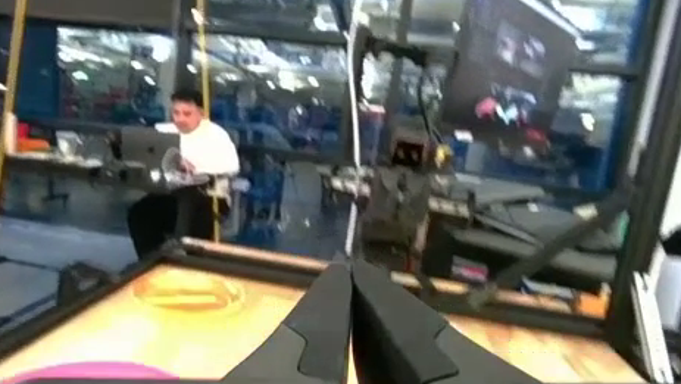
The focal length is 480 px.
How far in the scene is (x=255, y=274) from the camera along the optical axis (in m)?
0.778

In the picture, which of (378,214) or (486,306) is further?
(486,306)

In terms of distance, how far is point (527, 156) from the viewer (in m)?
3.614

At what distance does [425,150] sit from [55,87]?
3.652 m

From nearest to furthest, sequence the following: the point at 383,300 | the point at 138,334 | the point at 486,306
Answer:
the point at 383,300
the point at 138,334
the point at 486,306

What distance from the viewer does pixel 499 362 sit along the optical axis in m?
0.065

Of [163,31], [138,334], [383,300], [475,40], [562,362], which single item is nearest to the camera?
[383,300]

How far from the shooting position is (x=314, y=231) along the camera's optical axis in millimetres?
3618

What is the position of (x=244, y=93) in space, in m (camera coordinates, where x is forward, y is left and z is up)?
(3.566, 0.729, 0.744)

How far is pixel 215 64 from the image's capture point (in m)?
3.528

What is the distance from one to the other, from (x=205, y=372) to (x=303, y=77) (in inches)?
127.84

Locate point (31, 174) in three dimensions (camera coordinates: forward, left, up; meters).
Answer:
(1.973, 1.355, 0.078)

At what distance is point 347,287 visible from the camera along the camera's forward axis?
3.58 inches

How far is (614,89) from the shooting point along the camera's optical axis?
356.6 centimetres

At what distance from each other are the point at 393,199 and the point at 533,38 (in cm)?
84.3

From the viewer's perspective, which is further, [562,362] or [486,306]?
[486,306]

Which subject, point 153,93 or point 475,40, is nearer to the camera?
point 475,40

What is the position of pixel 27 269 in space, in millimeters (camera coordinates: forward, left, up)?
(2621, 1834, -456)

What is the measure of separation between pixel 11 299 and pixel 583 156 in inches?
147.77

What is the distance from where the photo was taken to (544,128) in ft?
4.460

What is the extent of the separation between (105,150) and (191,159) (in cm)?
43.2

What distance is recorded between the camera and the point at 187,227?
230.4cm

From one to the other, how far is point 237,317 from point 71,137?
2156 mm
